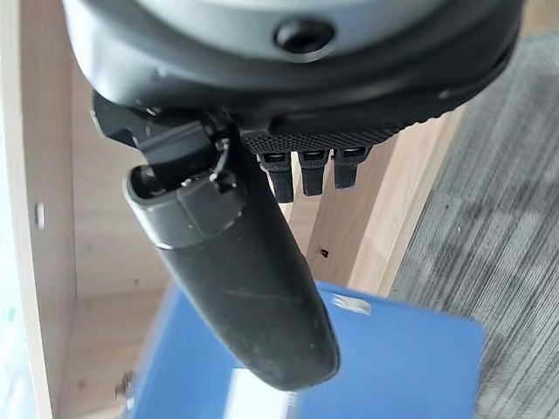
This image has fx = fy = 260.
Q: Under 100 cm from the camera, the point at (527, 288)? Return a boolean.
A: True
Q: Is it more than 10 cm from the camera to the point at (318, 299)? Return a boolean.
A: False
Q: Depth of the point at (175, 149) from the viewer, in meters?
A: About 0.057 m
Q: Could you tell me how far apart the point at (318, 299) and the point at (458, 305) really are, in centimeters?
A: About 69.1 cm
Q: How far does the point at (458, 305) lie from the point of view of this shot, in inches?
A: About 24.0 in
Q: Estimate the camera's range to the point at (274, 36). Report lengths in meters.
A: About 0.042 m
